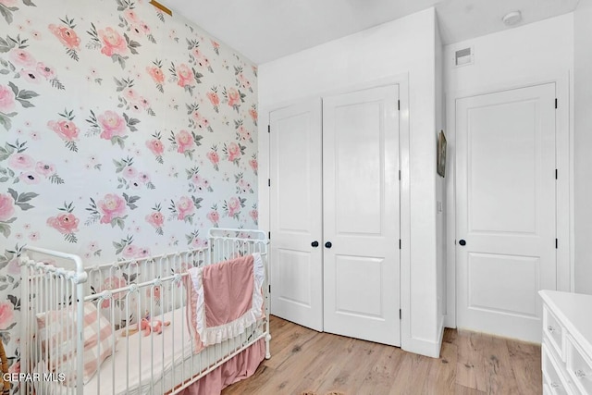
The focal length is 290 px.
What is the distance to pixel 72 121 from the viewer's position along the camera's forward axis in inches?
64.6

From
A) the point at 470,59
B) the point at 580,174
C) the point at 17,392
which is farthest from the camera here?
the point at 470,59

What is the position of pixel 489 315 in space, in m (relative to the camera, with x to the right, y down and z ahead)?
(1.68, 1.03, 2.53)

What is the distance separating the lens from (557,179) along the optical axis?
90.5 inches

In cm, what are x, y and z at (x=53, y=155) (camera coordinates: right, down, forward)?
(-130, -22, 156)

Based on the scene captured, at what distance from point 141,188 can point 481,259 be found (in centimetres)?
282

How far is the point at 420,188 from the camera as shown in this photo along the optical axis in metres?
2.20

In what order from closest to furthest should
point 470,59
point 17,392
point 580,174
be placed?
1. point 17,392
2. point 580,174
3. point 470,59

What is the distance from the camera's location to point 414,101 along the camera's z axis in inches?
87.7

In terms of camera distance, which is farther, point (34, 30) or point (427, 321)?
point (427, 321)

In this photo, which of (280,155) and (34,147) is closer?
(34,147)

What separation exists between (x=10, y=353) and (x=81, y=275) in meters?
0.79

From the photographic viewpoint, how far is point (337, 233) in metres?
2.56

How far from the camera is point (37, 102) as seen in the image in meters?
1.50

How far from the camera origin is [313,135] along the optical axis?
267cm

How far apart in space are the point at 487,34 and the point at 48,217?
3.46 metres

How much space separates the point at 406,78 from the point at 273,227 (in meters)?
1.78

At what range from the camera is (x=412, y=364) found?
2.04 meters

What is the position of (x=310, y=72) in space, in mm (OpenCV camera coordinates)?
(135, -1179, 2750)

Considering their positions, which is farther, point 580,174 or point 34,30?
point 580,174

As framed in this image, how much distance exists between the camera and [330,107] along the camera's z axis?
2.60 m

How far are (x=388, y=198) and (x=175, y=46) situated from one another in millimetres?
2033

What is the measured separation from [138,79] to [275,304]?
2281 mm
